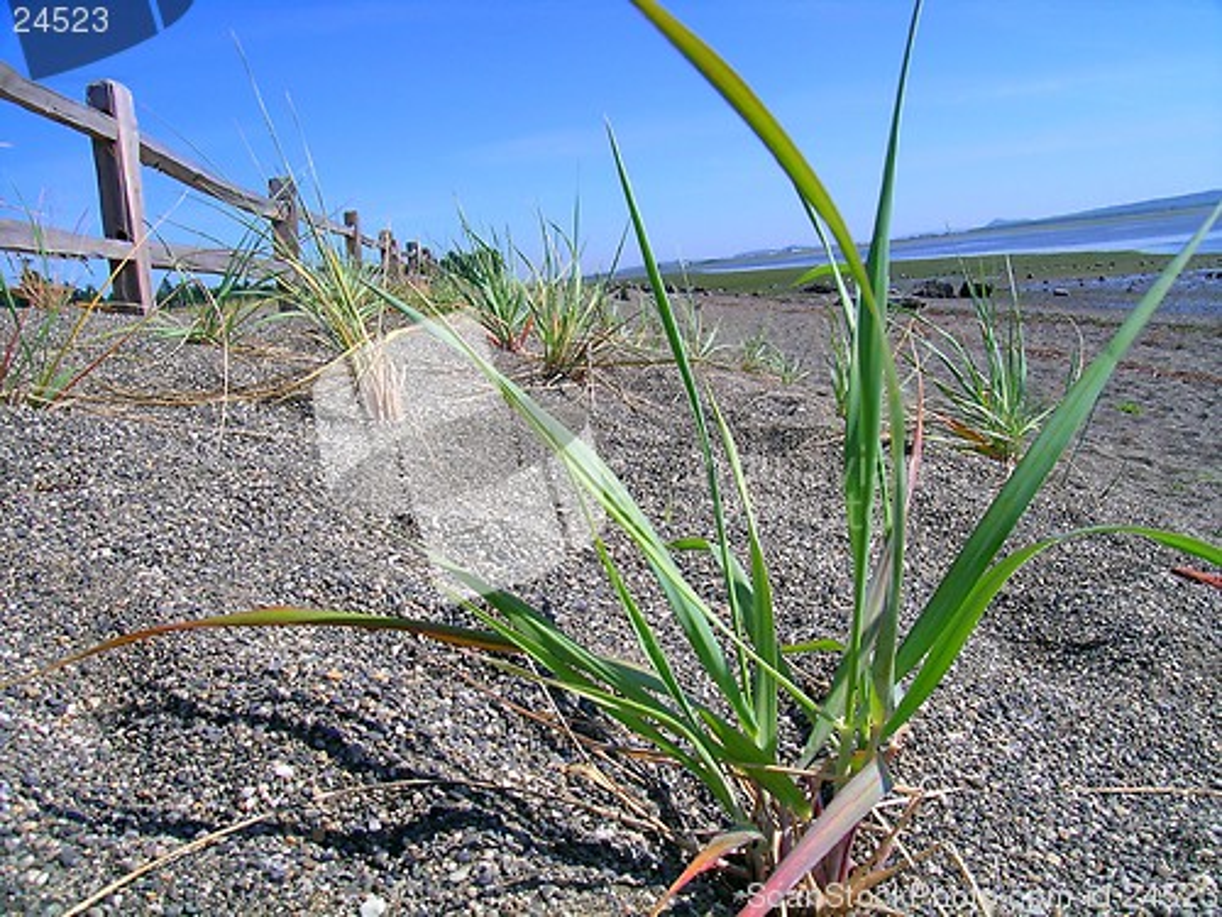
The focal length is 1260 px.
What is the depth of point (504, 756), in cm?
116.6
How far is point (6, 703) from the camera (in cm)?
116.7
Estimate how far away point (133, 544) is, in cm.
138.6
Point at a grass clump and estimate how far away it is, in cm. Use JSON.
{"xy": [991, 380], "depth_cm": 225.0}
